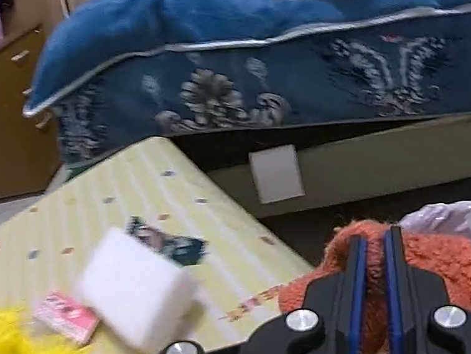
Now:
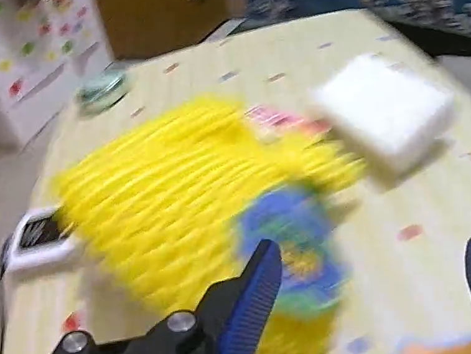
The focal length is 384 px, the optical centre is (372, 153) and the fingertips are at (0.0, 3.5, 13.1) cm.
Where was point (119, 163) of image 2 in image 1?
out of view
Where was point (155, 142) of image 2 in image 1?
out of view
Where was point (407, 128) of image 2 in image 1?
[148, 311]
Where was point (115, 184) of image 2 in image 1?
out of view
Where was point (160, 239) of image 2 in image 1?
out of view
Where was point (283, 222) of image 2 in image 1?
out of view
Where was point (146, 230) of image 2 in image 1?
out of view
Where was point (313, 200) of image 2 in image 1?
out of view
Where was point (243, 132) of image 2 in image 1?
[21, 347]
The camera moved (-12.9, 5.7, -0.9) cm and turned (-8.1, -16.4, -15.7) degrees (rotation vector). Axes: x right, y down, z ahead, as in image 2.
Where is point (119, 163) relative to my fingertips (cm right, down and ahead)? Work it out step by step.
In image 1: out of view, so can't triangulate
Depth by eye ~ 16.1 cm
Right of the camera ~ -12.6 cm
Down from the camera ~ 0.5 cm
Offset = (right, down, depth) - fingertips = (-12.6, 0.5, 16.1) - (0.0, 3.5, 13.1) = (-12.6, -3.0, 3.0) cm
Between the fingers? no
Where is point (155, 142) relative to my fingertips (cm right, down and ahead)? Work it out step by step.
In image 1: out of view, so can't triangulate
Depth by eye ~ 18.7 cm
Right of the camera ~ -11.9 cm
Down from the camera ~ -0.6 cm
Offset = (right, down, depth) - fingertips = (-11.9, -0.6, 18.7) - (0.0, 3.5, 13.1) = (-11.9, -4.1, 5.6) cm
Between the fingers? no
